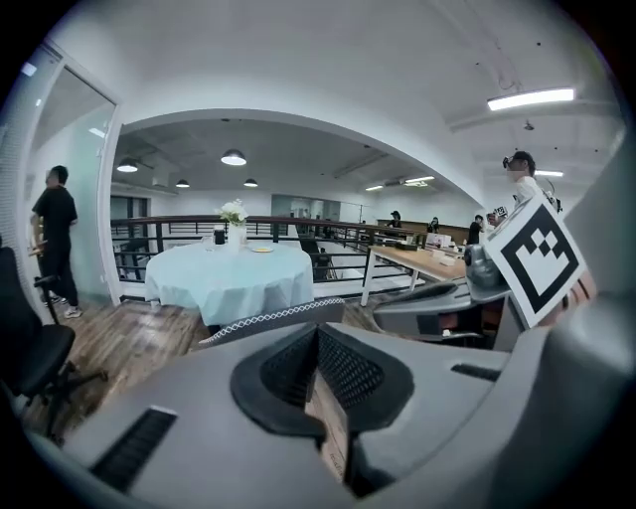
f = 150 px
is point (329, 288) more distant from the lens than point (286, 121)
Answer:
Yep
Is point (236, 245) nearer than 2m to the camera or not?
Answer:
Yep
Measure how far point (448, 222) and point (329, 288) are from each other.
Answer:
5.48m
I need to know if point (236, 125) is closer than 6m to the camera.
Answer:
Yep
Estimate the distance from the camera to point (212, 219).
Answer:
1.29m
